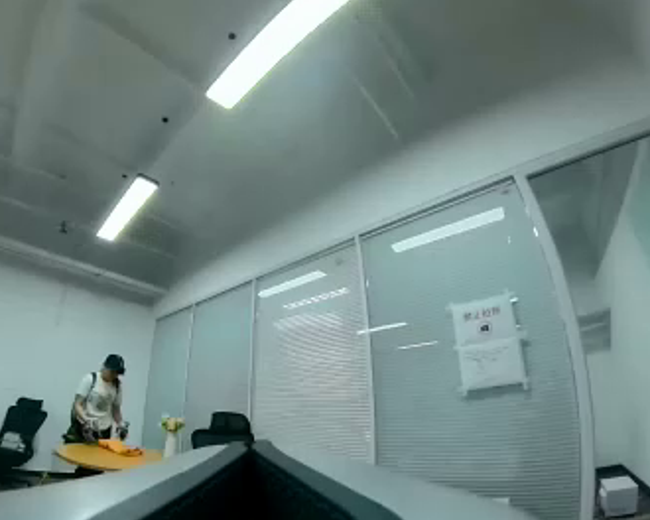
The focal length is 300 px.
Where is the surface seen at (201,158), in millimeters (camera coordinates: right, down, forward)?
(-1193, -1056, 2794)

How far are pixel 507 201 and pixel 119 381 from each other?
125.78 inches

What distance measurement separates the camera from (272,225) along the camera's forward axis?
9.062 feet

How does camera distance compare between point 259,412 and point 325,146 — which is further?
point 325,146

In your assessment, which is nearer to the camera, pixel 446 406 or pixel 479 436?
pixel 479 436

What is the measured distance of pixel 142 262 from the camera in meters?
3.92

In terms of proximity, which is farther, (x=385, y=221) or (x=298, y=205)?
(x=298, y=205)

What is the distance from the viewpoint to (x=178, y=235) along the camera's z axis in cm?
384.2

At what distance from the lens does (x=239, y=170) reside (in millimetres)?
2981

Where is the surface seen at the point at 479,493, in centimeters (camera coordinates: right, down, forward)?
(80.0, 105.8, 114.5)

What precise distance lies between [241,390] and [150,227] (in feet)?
8.78

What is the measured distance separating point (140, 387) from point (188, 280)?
161.6 centimetres

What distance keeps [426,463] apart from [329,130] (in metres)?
2.60

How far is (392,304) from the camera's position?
1818 mm

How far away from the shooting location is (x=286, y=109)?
96.54 inches

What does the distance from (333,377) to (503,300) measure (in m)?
1.07

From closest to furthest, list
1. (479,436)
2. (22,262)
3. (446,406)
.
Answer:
1. (479,436)
2. (446,406)
3. (22,262)

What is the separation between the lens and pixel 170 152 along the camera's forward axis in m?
2.53

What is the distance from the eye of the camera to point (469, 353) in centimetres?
145.7

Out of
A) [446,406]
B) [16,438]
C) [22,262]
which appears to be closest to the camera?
[446,406]

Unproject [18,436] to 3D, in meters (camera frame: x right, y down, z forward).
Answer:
(-2.935, 1.689, 1.619)

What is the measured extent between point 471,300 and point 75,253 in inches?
173.93

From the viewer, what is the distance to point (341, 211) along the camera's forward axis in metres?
2.32
